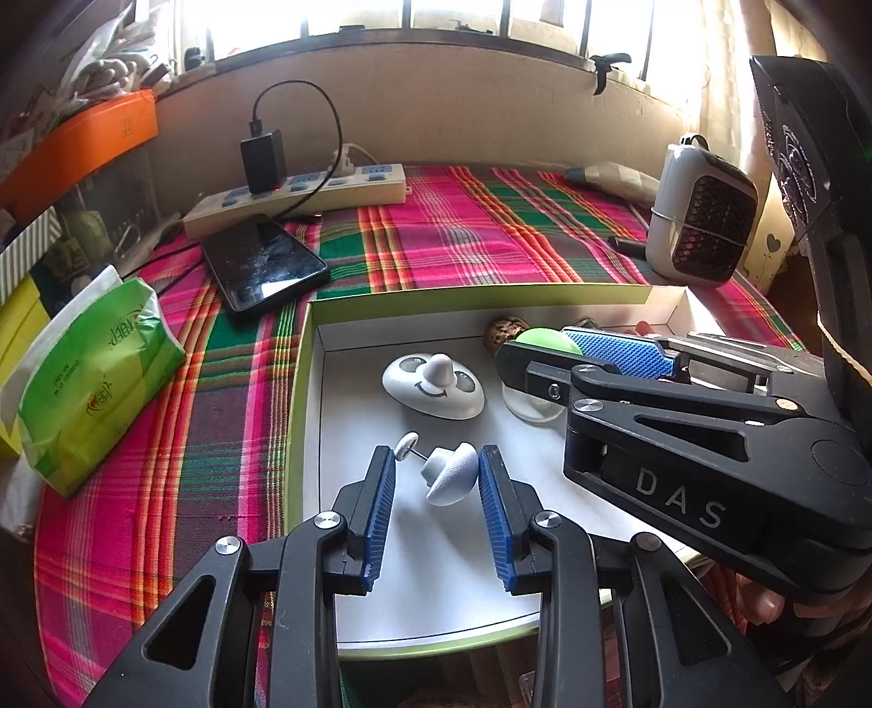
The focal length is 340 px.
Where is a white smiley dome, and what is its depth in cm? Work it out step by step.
Position in the image: (434, 384)
Opposite edges: (387, 368), (484, 400)
Span in pixels = sqrt((484 - 387)^2 + (400 - 368)^2) = 102 px
True span: about 4.4 cm
Distance = focal length * true span / span in pixels = 340 * 4.4 / 102 = 14.7 cm
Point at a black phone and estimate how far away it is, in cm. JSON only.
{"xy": [261, 269], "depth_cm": 21.7}
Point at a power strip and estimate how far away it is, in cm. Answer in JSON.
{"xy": [374, 185], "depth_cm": 29.6}
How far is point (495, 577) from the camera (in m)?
0.108
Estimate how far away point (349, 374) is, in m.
0.167
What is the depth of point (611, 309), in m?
0.187
